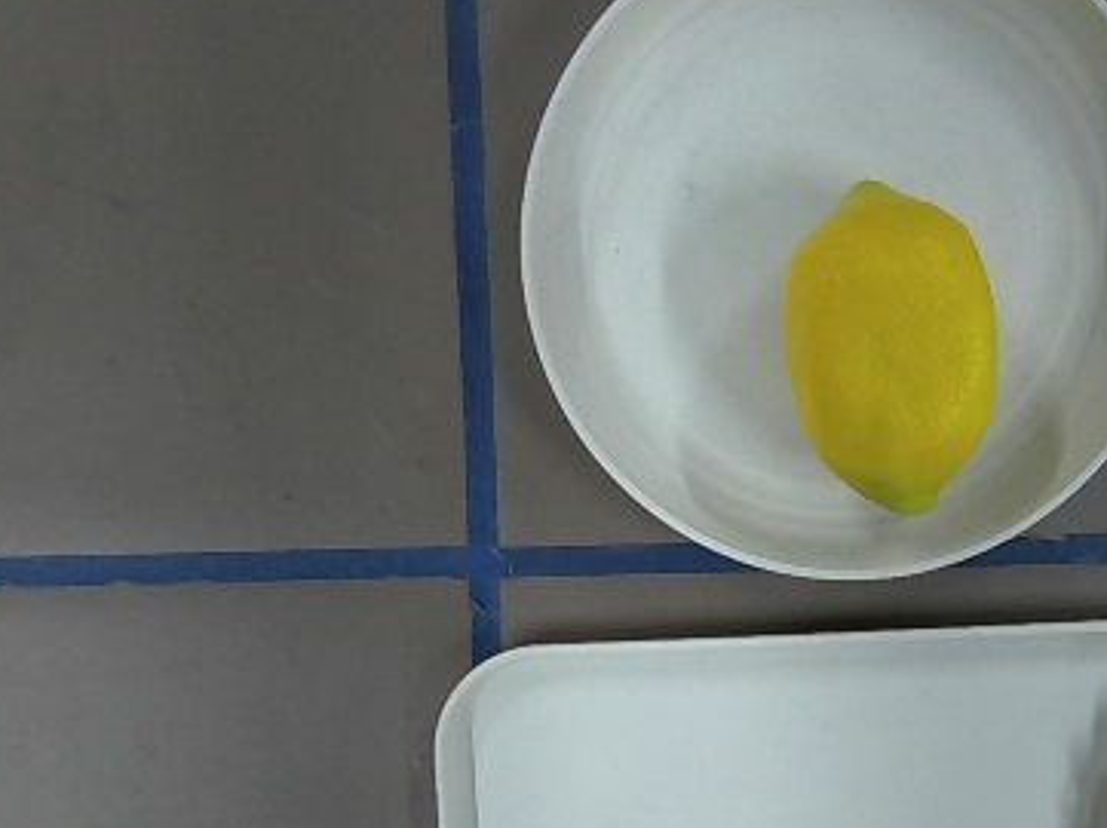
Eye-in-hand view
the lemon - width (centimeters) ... 6
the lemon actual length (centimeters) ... 9
